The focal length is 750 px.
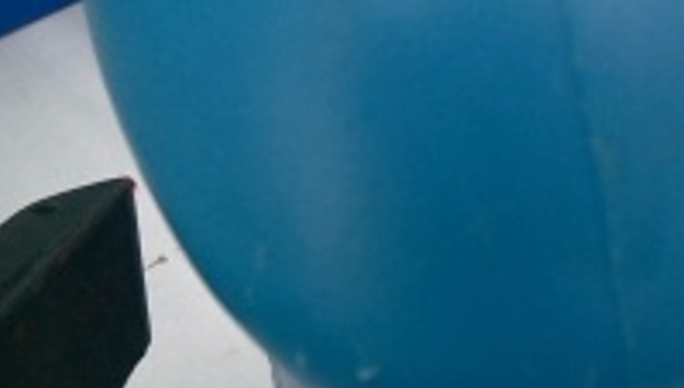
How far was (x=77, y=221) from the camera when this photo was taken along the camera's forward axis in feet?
0.28

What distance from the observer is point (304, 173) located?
0.118 feet

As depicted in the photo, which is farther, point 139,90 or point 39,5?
point 39,5

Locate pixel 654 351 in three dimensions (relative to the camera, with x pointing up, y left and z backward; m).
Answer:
(-0.008, -0.015, -0.035)

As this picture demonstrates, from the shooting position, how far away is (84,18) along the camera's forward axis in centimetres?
36.8

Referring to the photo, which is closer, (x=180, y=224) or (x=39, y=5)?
(x=180, y=224)

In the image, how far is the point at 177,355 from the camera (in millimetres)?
218

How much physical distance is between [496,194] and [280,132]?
0.035 feet

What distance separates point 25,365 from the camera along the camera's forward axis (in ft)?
0.23

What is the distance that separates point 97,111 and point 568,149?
298 mm

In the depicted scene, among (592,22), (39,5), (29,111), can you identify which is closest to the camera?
(592,22)

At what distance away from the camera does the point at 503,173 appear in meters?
0.03

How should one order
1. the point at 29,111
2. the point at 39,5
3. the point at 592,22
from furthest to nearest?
the point at 39,5 > the point at 29,111 > the point at 592,22

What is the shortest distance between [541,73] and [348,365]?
1.7 cm

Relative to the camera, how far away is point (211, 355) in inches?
8.52

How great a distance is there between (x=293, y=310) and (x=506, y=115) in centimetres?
1.4

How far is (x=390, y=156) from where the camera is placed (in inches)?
1.36

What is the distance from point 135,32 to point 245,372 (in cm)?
17.9

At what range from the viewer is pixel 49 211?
8.9 centimetres

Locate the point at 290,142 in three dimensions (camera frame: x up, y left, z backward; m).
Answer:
(0.002, 0.002, -0.036)

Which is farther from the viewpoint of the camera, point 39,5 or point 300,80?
point 39,5

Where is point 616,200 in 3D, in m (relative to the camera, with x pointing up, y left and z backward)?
(0.000, -0.013, -0.034)
